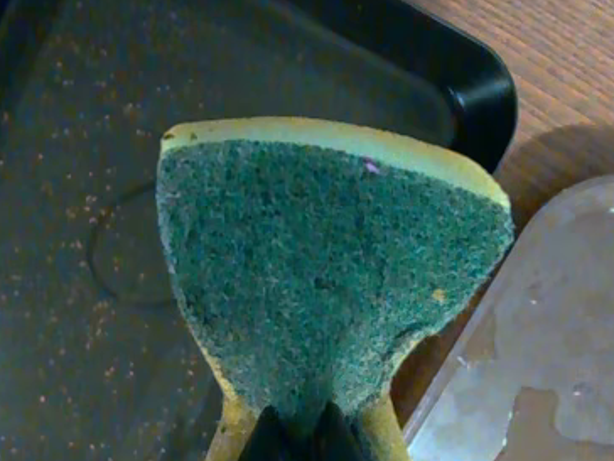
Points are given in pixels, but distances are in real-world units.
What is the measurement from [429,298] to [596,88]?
0.590ft

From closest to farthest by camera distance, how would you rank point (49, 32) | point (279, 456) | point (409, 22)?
point (279, 456) < point (409, 22) < point (49, 32)

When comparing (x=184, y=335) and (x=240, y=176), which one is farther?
(x=184, y=335)

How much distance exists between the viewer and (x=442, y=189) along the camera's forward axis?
85 millimetres

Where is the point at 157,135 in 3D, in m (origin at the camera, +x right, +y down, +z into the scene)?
(-0.058, -0.037, 0.214)

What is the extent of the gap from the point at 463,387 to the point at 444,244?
0.538 feet

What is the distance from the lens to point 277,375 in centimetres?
8.9

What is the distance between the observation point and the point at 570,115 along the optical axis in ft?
0.73

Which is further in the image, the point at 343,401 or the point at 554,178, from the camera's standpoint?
the point at 554,178

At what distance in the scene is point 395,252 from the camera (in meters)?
0.09

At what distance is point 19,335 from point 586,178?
0.790ft

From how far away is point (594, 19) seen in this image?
22.1 cm

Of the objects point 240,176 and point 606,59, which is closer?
point 240,176

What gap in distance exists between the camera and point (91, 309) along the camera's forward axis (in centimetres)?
22.0

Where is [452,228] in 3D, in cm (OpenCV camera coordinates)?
(2.3, 0.0, 8.7)

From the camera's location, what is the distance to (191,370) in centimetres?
22.5

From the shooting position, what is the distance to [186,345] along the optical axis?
22.3 centimetres

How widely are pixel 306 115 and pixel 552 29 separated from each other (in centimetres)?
10.5

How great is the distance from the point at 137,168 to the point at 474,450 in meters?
0.18

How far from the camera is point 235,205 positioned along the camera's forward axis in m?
0.08

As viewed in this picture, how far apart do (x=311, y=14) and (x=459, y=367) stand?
0.508 ft

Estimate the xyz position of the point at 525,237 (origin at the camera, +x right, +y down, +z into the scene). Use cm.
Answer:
(8.9, 0.3, 22.2)

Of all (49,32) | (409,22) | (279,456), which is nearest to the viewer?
(279,456)
